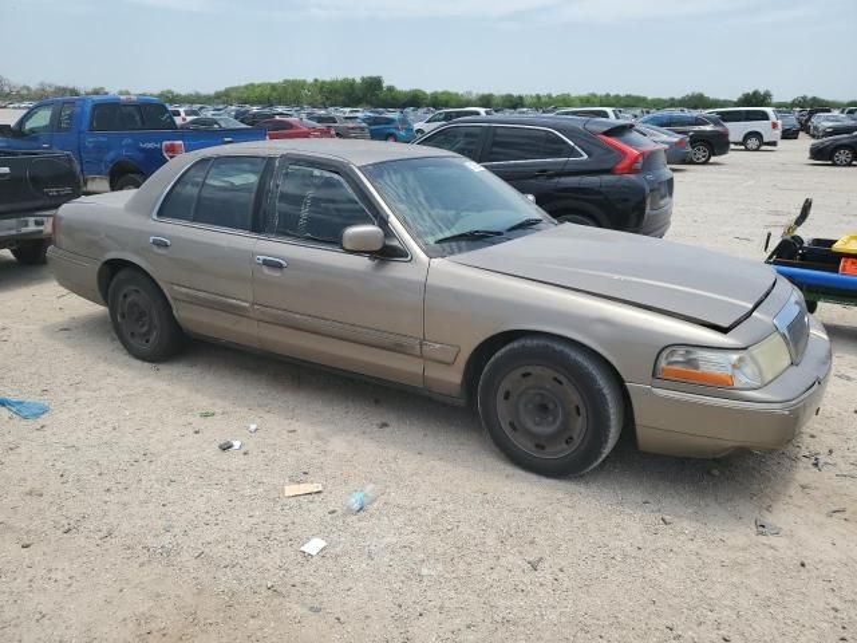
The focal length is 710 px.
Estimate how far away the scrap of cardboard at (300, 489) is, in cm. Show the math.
Endpoints: (283, 491), (322, 487)
Real span ≈ 19.6 cm
Apparent span = √((322 − 283)² + (491 − 487)²) = 39 px
Depth = focal length × real span / apparent span = 710 × 19.6 / 39 = 356.8 cm
